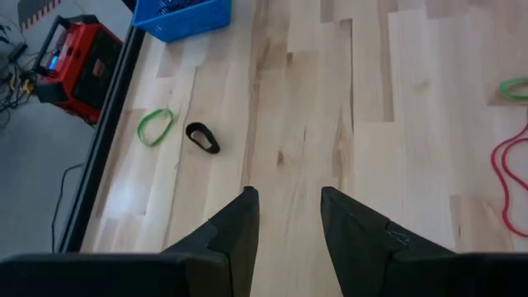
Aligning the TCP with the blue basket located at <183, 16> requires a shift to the left.
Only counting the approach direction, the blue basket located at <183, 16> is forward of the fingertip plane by 34.2 cm.
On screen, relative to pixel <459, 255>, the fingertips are higher.
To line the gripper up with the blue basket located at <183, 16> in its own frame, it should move 13.5 cm to the left and 10.8 cm up.
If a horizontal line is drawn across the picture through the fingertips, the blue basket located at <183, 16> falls above it.
